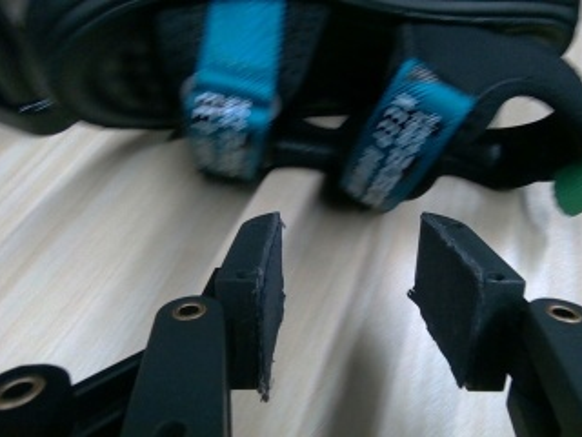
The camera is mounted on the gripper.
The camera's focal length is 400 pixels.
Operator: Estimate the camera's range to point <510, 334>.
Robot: approx. 7.0 centimetres
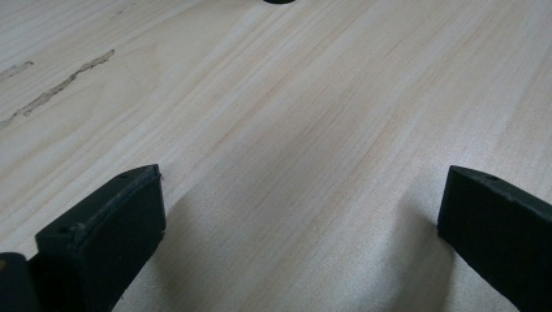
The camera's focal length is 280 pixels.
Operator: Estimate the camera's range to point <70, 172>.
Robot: approx. 11.6 centimetres
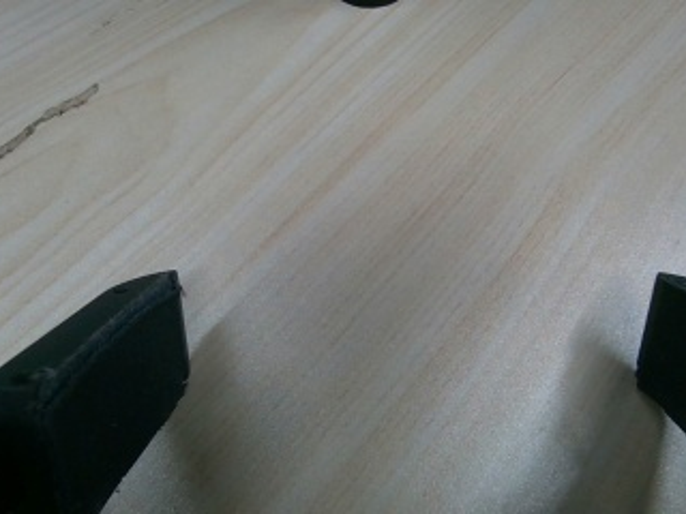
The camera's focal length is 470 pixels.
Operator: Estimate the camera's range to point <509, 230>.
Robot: approx. 11.9 centimetres
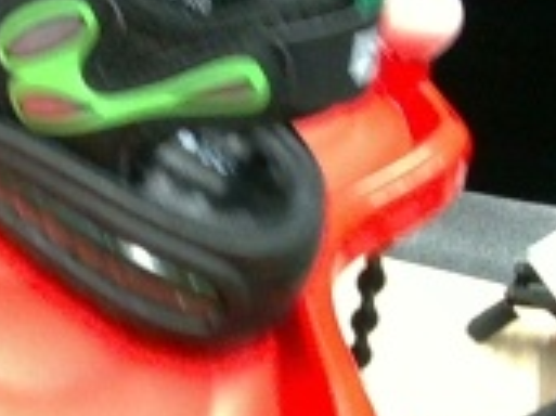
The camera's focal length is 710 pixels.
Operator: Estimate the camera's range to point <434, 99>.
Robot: approx. 29.5 centimetres
